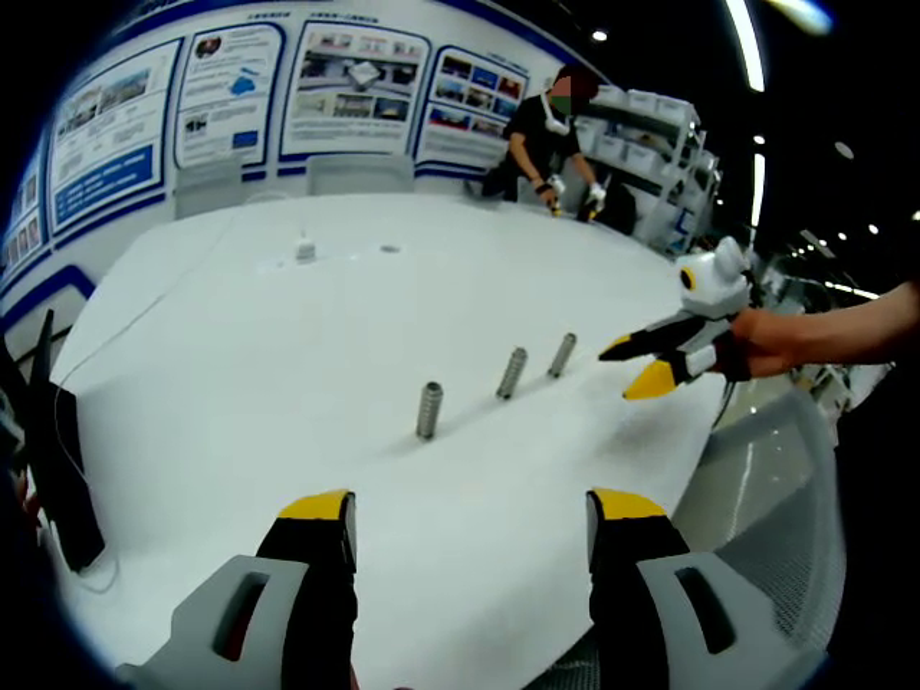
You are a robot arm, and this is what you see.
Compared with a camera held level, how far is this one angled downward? about 36 degrees
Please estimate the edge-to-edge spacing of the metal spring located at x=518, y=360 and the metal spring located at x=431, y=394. about 8.3 centimetres
